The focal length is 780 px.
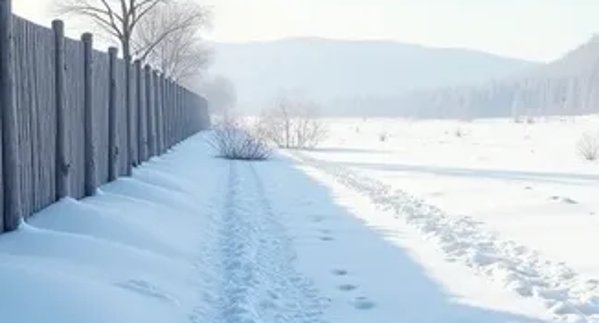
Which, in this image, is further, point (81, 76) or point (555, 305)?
point (81, 76)

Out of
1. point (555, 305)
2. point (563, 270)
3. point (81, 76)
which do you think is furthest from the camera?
point (81, 76)

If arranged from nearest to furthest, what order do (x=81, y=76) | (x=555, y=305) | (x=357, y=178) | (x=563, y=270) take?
1. (x=555, y=305)
2. (x=563, y=270)
3. (x=81, y=76)
4. (x=357, y=178)

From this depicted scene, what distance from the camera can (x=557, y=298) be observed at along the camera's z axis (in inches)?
218

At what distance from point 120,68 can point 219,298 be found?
6889 millimetres

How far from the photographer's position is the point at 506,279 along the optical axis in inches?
241

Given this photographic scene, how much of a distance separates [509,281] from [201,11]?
39.3 meters

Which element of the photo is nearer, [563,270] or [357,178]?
[563,270]

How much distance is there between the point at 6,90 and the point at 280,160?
53.6 ft

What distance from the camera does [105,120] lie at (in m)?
10.5

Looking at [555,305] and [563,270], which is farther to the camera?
[563,270]

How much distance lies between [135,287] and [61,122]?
125 inches

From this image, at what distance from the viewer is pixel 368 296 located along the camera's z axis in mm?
5688

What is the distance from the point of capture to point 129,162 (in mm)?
12253

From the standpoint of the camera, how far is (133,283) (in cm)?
528

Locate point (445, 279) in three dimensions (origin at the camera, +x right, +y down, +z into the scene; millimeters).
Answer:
(1146, 925, 6250)

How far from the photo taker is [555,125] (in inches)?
2241

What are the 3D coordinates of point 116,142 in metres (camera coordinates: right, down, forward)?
(-2.54, -0.27, 10.75)

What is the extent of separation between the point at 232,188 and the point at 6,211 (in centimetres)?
708

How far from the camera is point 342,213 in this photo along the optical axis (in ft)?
33.5

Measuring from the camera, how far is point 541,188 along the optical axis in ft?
43.1

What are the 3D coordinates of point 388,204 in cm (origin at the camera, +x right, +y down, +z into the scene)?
(125, 60, 1114)

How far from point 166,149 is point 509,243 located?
12936mm
